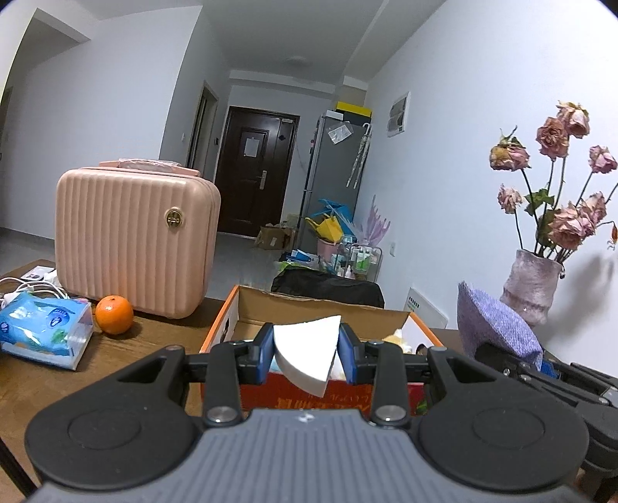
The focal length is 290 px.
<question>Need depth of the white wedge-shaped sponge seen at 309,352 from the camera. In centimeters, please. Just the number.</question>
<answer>12.5</answer>
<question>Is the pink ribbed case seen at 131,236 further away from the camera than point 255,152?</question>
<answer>nope</answer>
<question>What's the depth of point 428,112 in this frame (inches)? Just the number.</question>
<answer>60.3</answer>
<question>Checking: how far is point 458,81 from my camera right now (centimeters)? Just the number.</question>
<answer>118.5</answer>
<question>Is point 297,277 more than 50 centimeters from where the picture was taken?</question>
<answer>yep</answer>
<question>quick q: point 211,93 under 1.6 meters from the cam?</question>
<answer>nope</answer>
